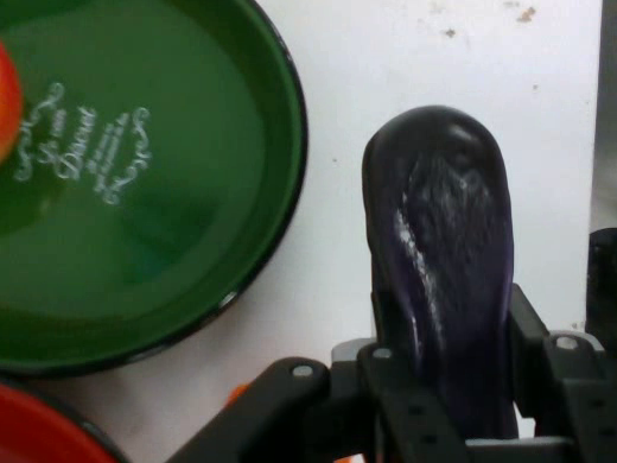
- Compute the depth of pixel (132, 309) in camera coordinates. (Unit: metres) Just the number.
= 0.33
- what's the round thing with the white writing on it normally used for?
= serving food
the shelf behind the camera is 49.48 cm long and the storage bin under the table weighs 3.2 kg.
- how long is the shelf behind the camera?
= the shelf behind the camera is 49.48 cm long.
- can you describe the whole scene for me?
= a black gripper is holding a dark purple eggplant over a white surface with a few small marks on it. to the left is a green plate with a black rim and white decorative writing, with something round and orange-red at its edge. part of a red dish with a dark rim shows in the bottom left corner.
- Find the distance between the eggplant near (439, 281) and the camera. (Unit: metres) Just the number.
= 0.17
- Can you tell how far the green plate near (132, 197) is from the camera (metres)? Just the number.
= 0.35
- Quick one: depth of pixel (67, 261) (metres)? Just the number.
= 0.34
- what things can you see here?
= eggplant, green plate, part of a red dish, black gripper
